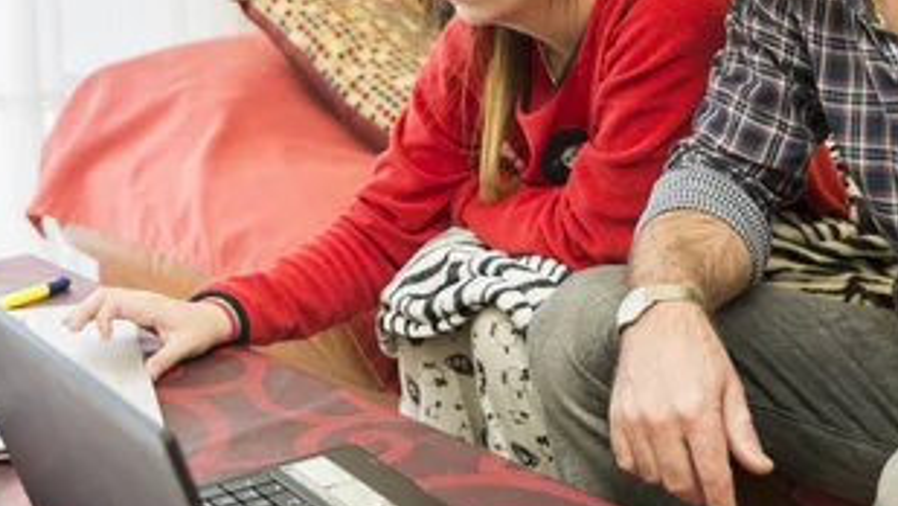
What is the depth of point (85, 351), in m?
1.64
